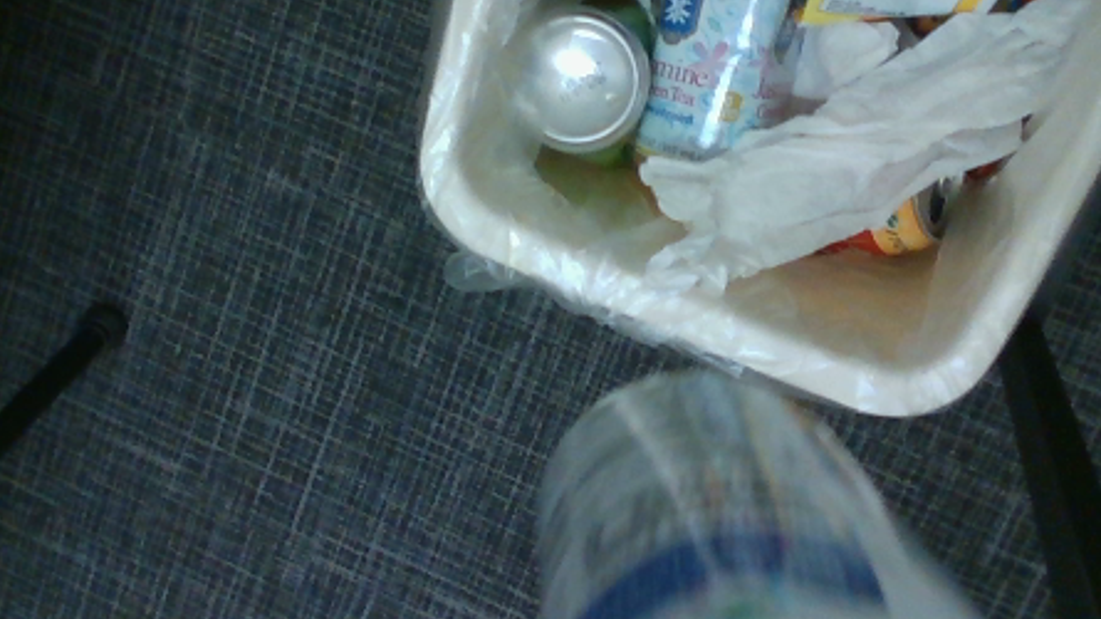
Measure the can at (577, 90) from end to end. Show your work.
True size ~ 5.6 cm
Endpoints: (577, 6), (577, 154)
Size in pixels = 154 - 6 = 148 px
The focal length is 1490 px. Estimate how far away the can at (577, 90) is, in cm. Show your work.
Depth = focal length * true size / size in pixels = 1490 * 5.6 / 148 = 56.4 cm
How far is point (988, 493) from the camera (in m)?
0.91
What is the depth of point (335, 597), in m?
1.02
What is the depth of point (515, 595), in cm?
99.2
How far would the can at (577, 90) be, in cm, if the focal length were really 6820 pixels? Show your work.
Depth = focal length * true size / size in pixels = 6820 * 5.6 / 148 = 258.1 cm
